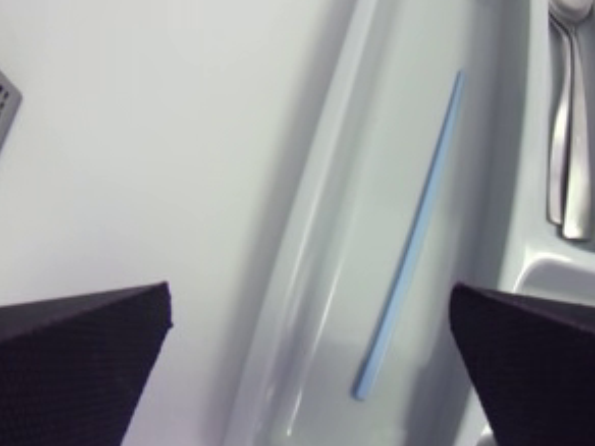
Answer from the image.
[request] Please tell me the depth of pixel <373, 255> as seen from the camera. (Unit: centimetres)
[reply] Around 21.2 cm
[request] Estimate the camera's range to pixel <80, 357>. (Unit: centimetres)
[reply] Around 6.8 cm
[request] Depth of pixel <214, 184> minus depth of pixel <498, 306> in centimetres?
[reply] Around 15.1 cm
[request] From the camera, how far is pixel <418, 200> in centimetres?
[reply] Around 21.8 cm
